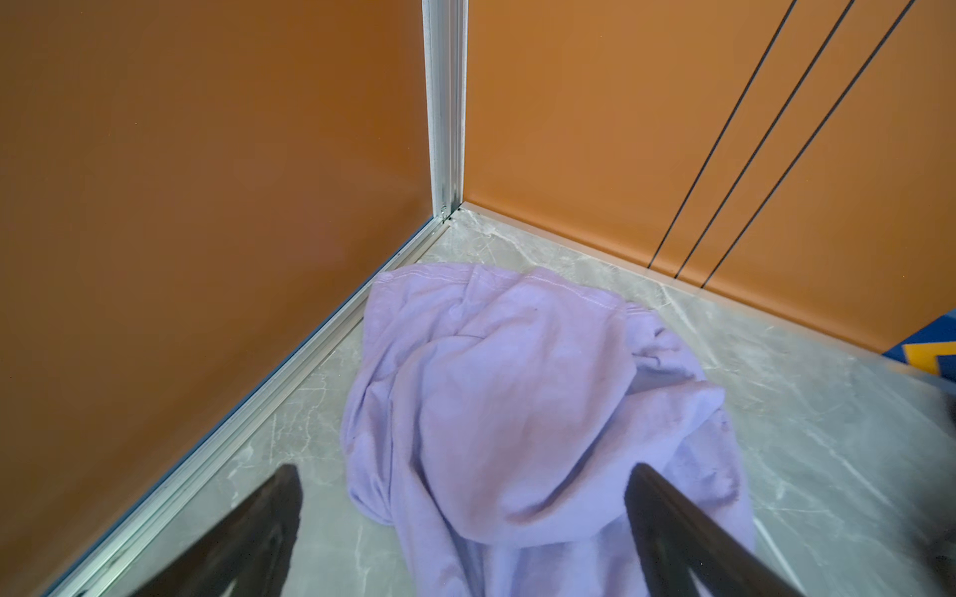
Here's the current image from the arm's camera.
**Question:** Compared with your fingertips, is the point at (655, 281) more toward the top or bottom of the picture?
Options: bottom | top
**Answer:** top

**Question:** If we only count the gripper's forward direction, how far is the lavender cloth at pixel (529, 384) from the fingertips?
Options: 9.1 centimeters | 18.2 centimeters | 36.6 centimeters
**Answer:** 18.2 centimeters

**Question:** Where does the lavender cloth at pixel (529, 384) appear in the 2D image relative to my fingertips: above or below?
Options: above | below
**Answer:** above

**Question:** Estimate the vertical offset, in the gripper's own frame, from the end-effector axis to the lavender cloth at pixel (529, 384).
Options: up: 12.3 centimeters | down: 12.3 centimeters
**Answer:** down: 12.3 centimeters

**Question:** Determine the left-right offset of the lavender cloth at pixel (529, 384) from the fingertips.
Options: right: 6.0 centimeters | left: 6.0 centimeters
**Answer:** right: 6.0 centimeters

